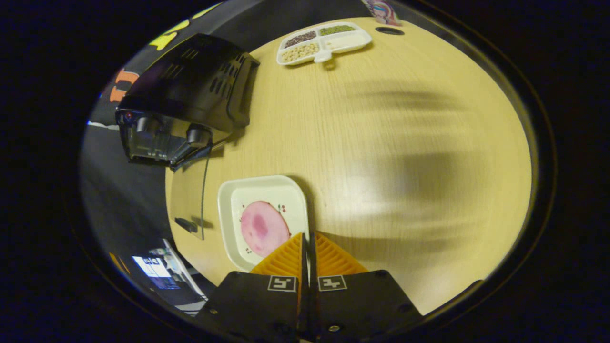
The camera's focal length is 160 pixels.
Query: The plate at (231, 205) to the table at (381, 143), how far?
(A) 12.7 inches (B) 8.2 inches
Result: B
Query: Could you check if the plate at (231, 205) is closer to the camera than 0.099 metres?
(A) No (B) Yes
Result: A
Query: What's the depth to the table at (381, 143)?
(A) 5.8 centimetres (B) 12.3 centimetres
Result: B
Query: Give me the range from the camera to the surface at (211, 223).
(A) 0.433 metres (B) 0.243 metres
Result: B
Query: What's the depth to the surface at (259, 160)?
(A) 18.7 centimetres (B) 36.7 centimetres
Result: A
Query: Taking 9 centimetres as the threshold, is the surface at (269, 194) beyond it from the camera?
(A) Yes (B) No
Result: A
